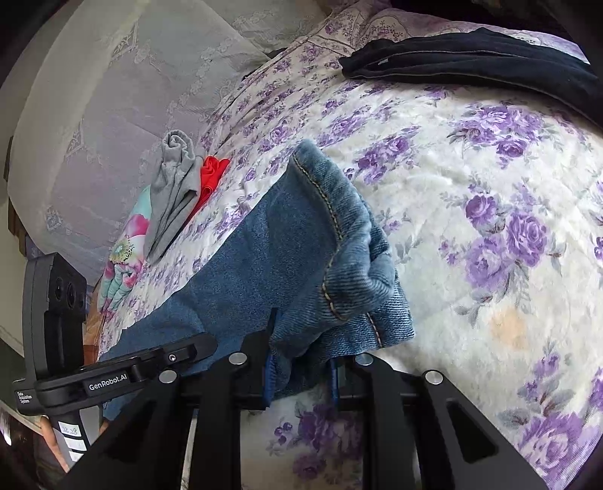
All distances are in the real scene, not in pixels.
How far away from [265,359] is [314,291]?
31 mm

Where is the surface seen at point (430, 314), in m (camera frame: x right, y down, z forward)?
(0.046, 0.021, 0.073)

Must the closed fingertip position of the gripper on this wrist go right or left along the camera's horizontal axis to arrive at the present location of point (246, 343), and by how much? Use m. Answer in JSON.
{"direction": "left", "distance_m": 0.024}

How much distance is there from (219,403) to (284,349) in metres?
0.037

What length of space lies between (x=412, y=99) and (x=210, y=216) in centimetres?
30.5

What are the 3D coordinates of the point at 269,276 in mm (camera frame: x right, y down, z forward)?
(-19, 11, 131)

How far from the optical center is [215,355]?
5.79 inches

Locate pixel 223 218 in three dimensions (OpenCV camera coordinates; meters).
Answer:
(-0.100, -0.048, 0.278)

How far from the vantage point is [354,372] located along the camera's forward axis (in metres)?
0.072

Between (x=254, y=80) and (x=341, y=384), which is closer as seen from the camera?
(x=341, y=384)

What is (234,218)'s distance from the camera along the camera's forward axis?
25.8cm

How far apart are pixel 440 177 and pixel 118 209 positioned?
44.29 inches

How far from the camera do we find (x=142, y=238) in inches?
22.07

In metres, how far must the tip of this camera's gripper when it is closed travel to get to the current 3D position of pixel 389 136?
0.143

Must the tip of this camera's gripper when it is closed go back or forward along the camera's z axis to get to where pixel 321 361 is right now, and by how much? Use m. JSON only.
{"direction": "back", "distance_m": 0.044}

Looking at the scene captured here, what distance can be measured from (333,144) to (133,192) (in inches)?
36.65

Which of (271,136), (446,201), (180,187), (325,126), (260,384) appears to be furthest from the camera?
(180,187)

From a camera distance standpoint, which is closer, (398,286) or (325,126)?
(398,286)

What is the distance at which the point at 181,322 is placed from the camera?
0.619 ft

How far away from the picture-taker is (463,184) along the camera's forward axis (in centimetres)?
8.7

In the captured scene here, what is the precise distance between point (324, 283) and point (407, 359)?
0.041 m

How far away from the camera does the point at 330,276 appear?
7.3 centimetres

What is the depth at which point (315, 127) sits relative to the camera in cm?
26.3

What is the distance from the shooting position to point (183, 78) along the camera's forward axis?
494 millimetres

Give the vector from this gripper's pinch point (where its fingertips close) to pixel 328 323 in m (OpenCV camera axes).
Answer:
(0.007, -0.014, -0.054)

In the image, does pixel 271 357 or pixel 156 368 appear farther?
pixel 156 368

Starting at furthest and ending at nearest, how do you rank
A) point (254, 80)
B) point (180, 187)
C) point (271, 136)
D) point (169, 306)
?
point (254, 80)
point (180, 187)
point (271, 136)
point (169, 306)
